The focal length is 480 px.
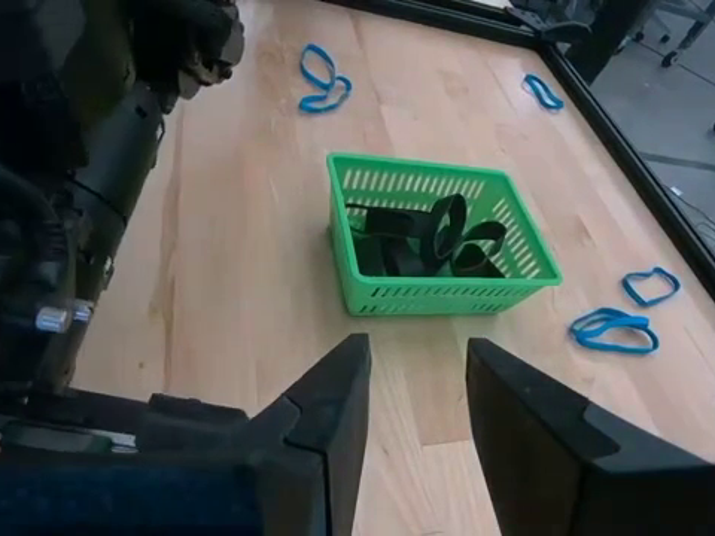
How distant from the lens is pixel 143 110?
19.2cm

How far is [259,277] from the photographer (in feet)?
1.068

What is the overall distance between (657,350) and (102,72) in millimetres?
427

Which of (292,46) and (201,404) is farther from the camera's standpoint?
(292,46)

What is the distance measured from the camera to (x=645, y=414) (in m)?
0.344

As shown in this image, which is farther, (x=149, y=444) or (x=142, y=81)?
(x=142, y=81)

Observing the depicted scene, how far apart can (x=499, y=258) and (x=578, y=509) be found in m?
0.330

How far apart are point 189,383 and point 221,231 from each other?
0.374 ft

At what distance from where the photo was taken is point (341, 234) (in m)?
0.306

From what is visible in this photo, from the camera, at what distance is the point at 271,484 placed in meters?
0.036

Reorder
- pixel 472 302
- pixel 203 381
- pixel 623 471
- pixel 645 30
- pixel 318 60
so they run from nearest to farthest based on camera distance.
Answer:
pixel 623 471, pixel 203 381, pixel 472 302, pixel 318 60, pixel 645 30

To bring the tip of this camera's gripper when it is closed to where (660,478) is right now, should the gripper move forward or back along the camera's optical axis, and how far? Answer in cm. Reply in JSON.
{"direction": "back", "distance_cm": 6.4}

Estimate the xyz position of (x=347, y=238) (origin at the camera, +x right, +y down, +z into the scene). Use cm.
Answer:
(-0.5, -1.8, 29.2)

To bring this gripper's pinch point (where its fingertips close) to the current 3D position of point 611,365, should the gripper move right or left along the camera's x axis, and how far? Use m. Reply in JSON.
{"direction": "right", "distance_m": 0.183}

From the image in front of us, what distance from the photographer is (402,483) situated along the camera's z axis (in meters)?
0.266

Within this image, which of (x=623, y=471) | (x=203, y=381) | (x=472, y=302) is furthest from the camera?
(x=472, y=302)

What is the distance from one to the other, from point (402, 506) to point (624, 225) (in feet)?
1.267

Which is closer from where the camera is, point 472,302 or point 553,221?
point 472,302

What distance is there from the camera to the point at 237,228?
0.347 m

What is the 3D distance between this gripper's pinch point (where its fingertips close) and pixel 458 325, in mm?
247

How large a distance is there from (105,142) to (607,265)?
421 millimetres

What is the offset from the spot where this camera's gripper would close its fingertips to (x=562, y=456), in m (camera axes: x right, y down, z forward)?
(0.012, 0.005, -0.047)

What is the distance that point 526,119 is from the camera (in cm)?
57.4

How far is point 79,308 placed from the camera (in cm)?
16.4

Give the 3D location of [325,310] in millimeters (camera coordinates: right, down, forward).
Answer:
(-21, 28, 324)

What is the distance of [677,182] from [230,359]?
9.177ft

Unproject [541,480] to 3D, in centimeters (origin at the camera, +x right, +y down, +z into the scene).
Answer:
(2.6, 3.0, 6.7)
